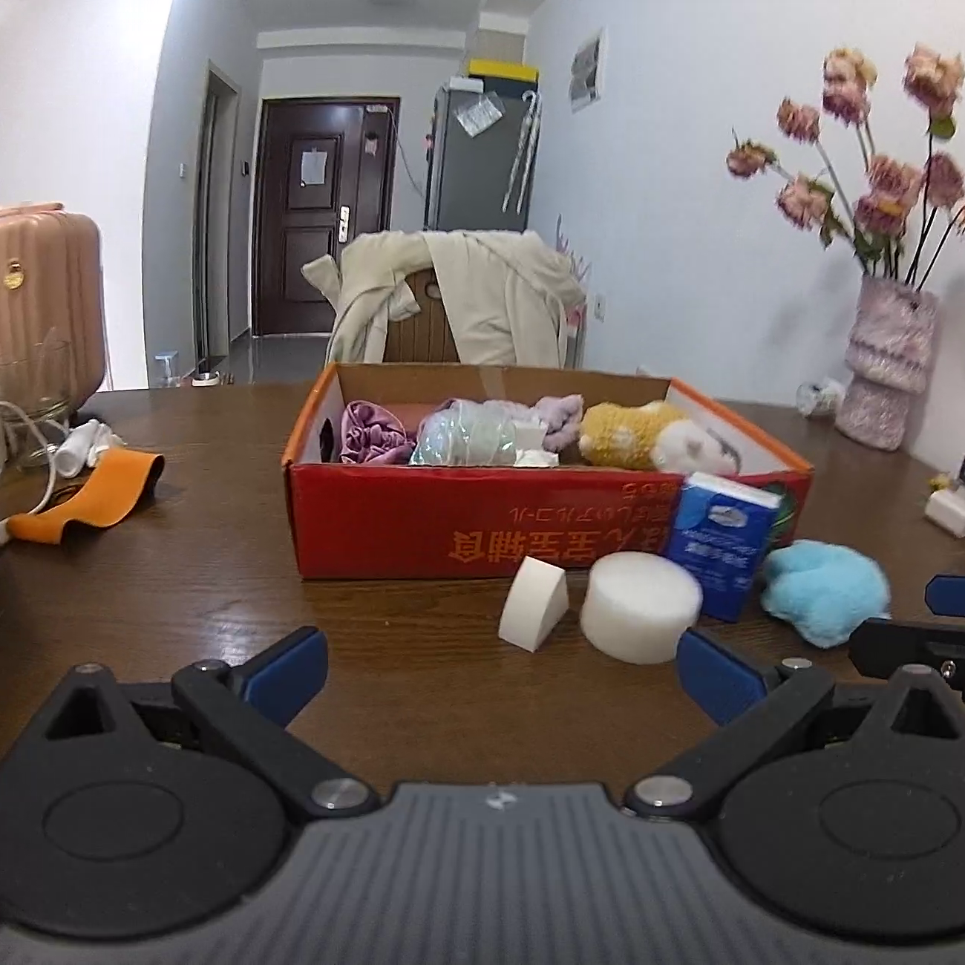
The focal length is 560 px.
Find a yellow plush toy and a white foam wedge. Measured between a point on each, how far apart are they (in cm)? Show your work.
Yellow plush toy: at (626, 439), depth ~ 43.2 cm
White foam wedge: at (533, 603), depth ~ 25.3 cm
Offset across the image ~ 12.6 cm
Depth offset = 43.2 - 25.3 = 17.9 cm
Total distance = sqrt(offset across the image**2 + depth offset**2) = sqrt(12.6**2 + 17.9**2) = 21.9 cm
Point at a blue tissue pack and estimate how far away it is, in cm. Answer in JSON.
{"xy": [722, 546], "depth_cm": 27.4}
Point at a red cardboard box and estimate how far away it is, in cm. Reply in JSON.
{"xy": [477, 524], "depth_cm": 28.6}
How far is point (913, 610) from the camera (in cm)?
30.4
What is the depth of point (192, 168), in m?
2.39
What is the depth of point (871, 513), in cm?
44.4
